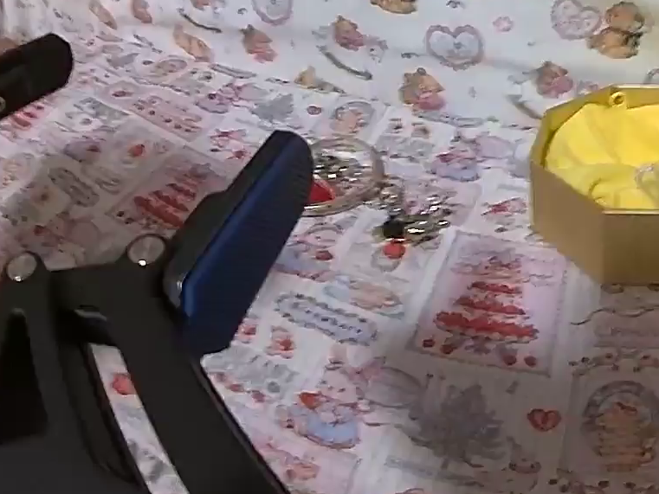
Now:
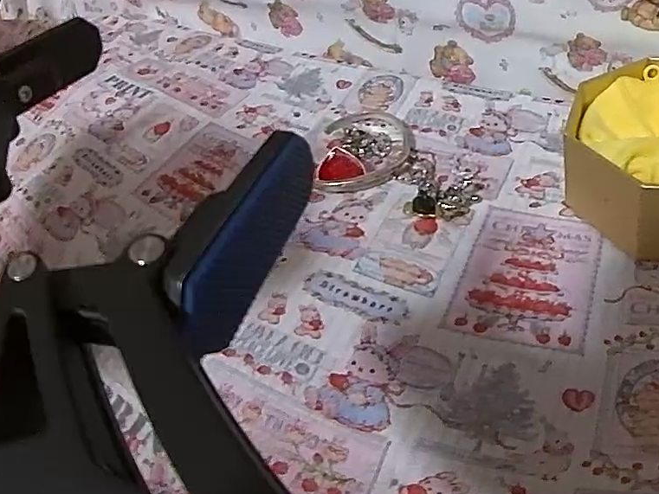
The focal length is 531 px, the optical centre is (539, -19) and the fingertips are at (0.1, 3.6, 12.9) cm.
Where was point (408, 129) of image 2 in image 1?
[377, 155]
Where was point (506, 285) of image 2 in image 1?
[472, 308]
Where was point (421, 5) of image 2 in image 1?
[390, 33]
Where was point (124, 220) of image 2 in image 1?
[100, 239]
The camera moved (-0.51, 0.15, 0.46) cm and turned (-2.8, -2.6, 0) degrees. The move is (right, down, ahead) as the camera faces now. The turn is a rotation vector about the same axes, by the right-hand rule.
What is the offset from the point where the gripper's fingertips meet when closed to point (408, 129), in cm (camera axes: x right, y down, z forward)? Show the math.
Match in image 1: (377, 155)
Lens distortion: too large to triangulate
Estimated depth ~ 28.1 cm
Right of the camera ~ -7.3 cm
Down from the camera ~ 8.2 cm
From the fingertips = (right, down, depth) - fingertips = (-7.3, 8.2, 28.1) - (0.1, 3.6, 12.9) = (-7.4, 4.6, 15.2) cm
Between the fingers? no
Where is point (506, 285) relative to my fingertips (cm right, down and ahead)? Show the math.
Match in image 1: (472, 308)
Lens distortion: too large to triangulate
Estimated depth ~ 18.5 cm
Right of the camera ~ -1.3 cm
Down from the camera ~ 12.0 cm
From the fingertips = (right, down, depth) - fingertips = (-1.3, 12.0, 18.5) - (0.1, 3.6, 12.9) = (-1.4, 8.4, 5.6) cm
Between the fingers? no
